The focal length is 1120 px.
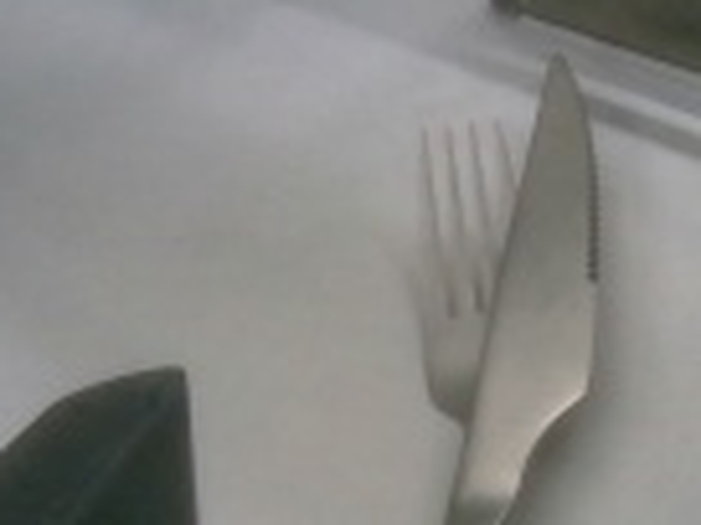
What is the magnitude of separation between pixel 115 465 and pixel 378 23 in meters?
0.26

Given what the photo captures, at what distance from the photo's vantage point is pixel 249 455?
0.22 meters

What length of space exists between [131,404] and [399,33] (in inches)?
9.45

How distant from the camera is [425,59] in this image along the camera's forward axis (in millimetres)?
306

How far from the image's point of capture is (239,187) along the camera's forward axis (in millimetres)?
283

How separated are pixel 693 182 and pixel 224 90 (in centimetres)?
13.4

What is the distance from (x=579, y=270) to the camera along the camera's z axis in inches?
8.27

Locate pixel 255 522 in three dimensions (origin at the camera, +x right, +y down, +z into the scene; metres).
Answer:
(-0.017, 0.049, 0.208)

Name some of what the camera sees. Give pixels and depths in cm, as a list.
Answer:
- steel knife [518,388]: 19.7 cm
- fork [466,234]: 25.2 cm

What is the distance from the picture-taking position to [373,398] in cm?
22.4

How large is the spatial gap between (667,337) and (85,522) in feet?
0.53

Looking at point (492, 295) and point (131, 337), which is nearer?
point (492, 295)

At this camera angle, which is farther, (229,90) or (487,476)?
(229,90)

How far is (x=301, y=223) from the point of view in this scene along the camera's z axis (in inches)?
10.55

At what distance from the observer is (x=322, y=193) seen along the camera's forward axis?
27.5cm

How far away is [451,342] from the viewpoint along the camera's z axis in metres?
0.23

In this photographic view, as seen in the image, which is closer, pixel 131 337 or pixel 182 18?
pixel 131 337

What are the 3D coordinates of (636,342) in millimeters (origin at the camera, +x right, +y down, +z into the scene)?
(57, 16, 217)
